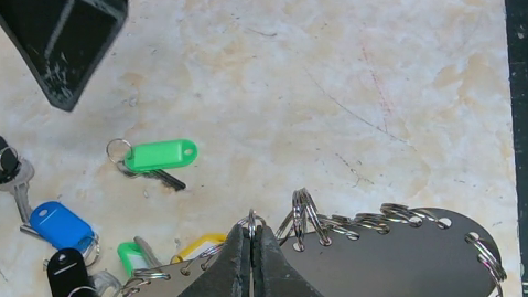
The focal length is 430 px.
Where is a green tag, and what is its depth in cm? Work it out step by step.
Position in the image: (178, 154)
Opposite edges: (125, 160), (196, 150)
Size in pixels = √((196 − 125)² + (160 − 150)²) = 72 px
Physical size ≈ 4.8 cm
Distance = focal length × physical size / size in pixels = 430 × 4.8 / 72 = 28.7 cm
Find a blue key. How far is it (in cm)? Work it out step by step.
Position in the image: (63, 229)
Opposite edges: (50, 243), (72, 213)
Size in pixels = √((72 − 50)² + (243 − 213)²) = 37 px
Physical size ≈ 2.1 cm
Distance = focal length × physical size / size in pixels = 430 × 2.1 / 37 = 24.4 cm
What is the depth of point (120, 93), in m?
0.332
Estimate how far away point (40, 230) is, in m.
0.261
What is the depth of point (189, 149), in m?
0.292
